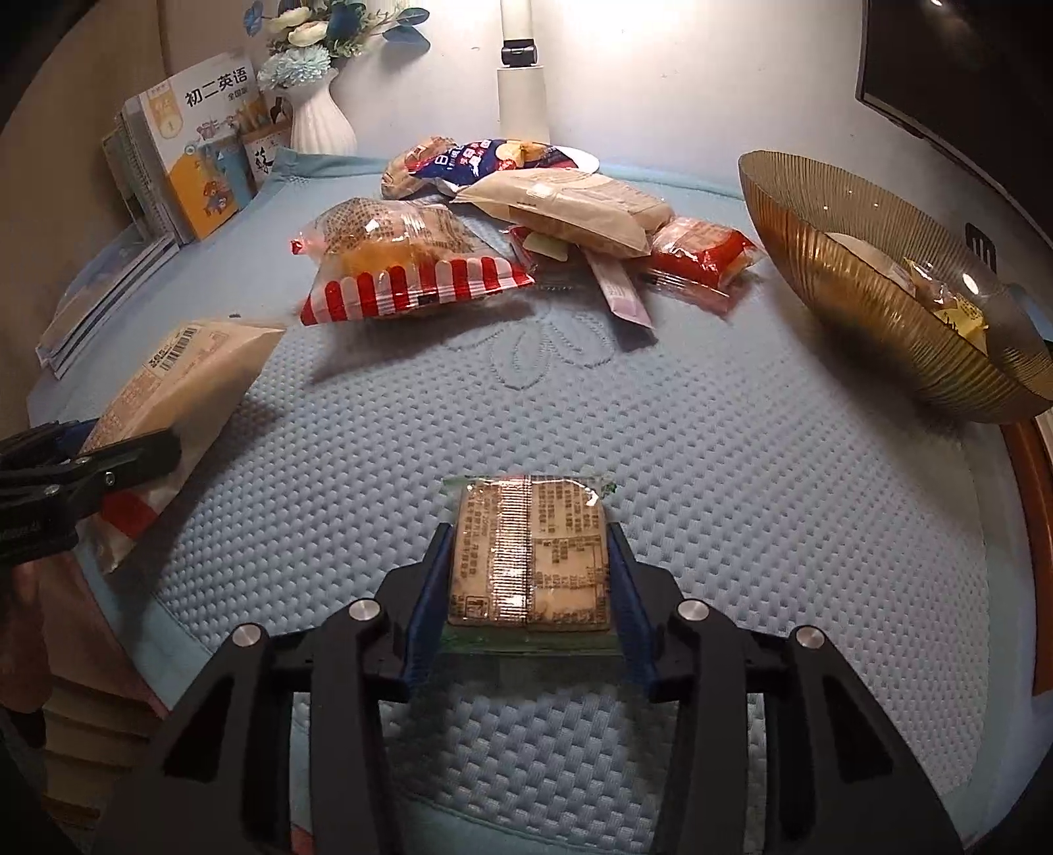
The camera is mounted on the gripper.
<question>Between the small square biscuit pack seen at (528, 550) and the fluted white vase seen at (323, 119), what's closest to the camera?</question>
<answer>the small square biscuit pack</answer>
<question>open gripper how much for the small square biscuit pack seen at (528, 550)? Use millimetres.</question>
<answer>42 millimetres</answer>
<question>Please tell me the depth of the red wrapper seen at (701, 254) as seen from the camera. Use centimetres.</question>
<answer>18.6 centimetres</answer>
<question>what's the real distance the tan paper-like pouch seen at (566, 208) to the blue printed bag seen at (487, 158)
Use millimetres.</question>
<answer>130 millimetres</answer>
